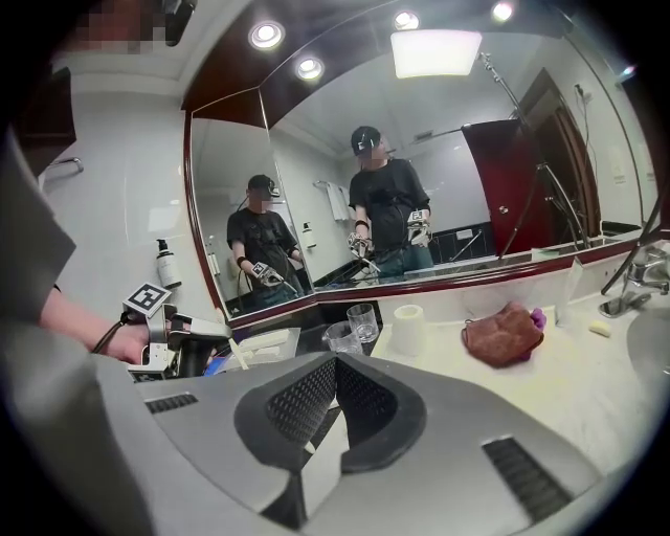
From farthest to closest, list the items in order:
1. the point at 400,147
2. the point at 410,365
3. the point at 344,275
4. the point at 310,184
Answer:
the point at 400,147
the point at 344,275
the point at 310,184
the point at 410,365

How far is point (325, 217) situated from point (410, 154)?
5.682ft

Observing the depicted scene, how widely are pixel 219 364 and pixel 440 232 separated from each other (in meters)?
2.69

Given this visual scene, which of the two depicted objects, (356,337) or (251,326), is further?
(251,326)

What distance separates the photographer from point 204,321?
0.700 ft

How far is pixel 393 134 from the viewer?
4.711 feet

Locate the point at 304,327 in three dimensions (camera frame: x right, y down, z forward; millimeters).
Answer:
(-128, 221, 587)

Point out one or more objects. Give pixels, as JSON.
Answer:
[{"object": "cups", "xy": [355, 325]}]

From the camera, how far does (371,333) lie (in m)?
0.42

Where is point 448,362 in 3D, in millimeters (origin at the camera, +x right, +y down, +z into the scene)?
(231, 191, 259)

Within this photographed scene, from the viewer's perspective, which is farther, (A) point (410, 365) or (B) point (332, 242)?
(B) point (332, 242)

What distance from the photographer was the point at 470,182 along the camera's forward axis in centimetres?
157.0

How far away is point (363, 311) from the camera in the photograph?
1.524ft

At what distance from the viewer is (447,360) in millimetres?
265

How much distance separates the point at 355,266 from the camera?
1.60 meters

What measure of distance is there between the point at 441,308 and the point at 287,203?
1.973 ft

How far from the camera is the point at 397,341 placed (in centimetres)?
34.4

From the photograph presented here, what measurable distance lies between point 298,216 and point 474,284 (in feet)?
3.27
